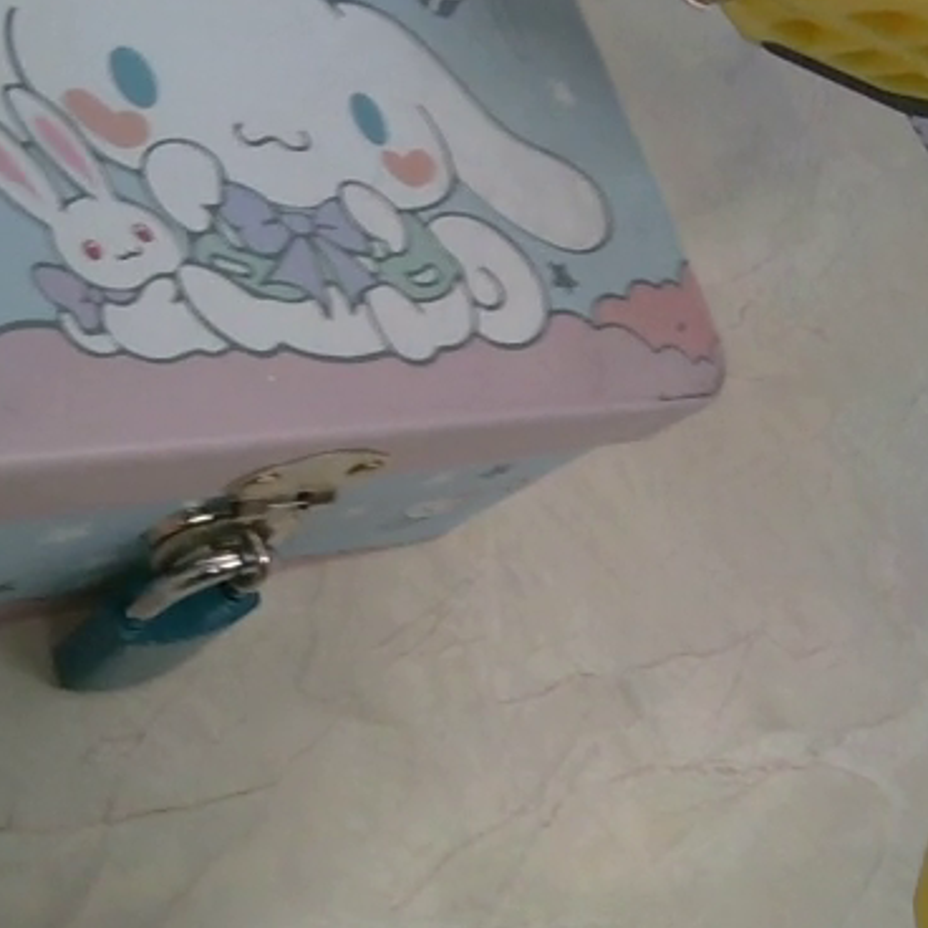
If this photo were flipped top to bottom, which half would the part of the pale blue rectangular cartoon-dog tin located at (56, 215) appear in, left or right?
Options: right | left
left
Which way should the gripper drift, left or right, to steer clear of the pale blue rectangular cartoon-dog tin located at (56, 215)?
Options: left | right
right
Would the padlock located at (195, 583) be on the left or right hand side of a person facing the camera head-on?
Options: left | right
right
